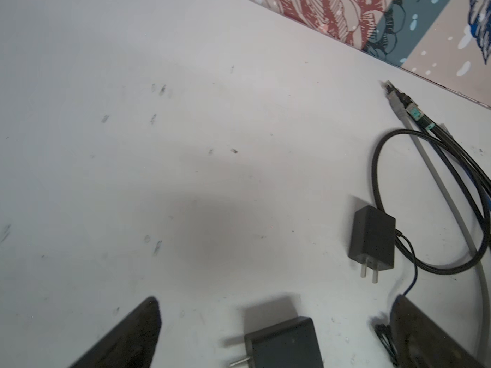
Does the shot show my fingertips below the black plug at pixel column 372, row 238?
yes
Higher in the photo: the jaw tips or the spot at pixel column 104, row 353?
the jaw tips
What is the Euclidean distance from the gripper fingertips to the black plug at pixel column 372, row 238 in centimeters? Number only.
16.4
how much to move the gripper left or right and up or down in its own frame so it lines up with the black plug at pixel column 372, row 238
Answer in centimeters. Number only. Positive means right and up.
[9.7, -6.8]
